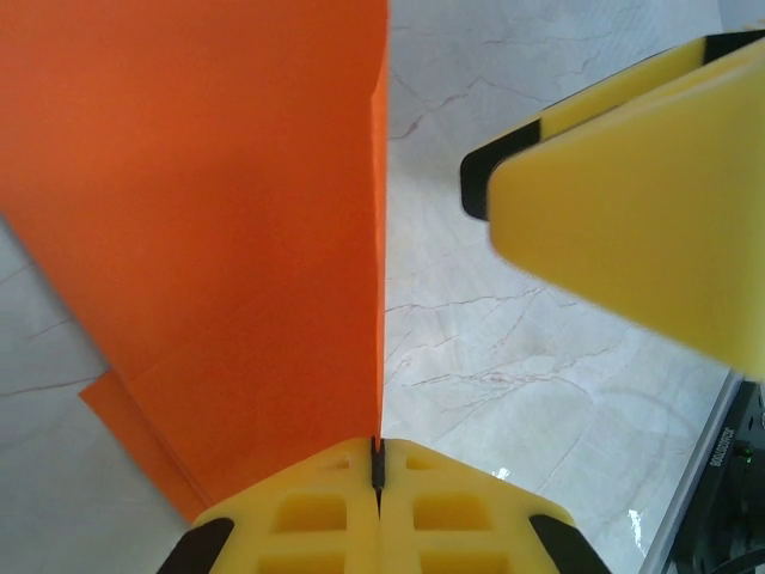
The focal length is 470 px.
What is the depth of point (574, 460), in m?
0.20
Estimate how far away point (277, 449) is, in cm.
11.1
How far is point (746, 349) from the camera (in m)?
0.05
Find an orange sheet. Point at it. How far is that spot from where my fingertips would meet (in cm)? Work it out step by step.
Where the fingertips would meet: at (379, 466), depth: about 9.3 cm
Orange sheet: at (193, 148), depth: about 10.3 cm
Ahead = object depth - fingertip depth = 10.3 - 9.3 = 1.0 cm
Right of the fingertips: about -4.1 cm
Down from the fingertips: about -6.6 cm
Straight-line distance = sqrt(ahead^2 + right^2 + down^2) = sqrt(1.0^2 + (-4.1)^2 + (-6.6)^2) = 7.8 cm
